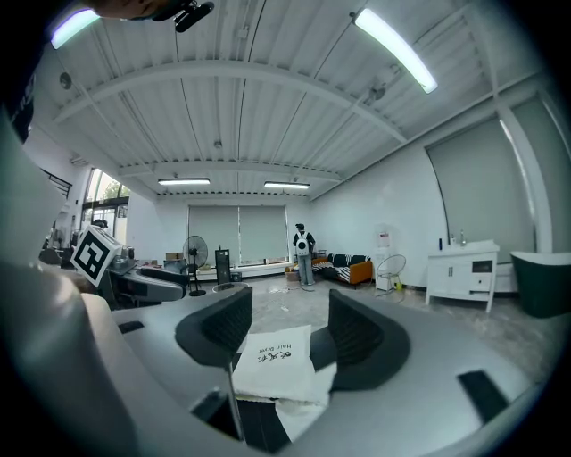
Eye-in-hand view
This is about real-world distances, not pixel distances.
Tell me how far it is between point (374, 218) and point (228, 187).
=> ~401.5 cm
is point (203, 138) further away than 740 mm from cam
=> yes
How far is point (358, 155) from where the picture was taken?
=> ~258.1 cm
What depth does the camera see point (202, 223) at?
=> ~409.2 cm
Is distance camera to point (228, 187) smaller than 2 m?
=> no
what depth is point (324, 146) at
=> ~231.1 cm
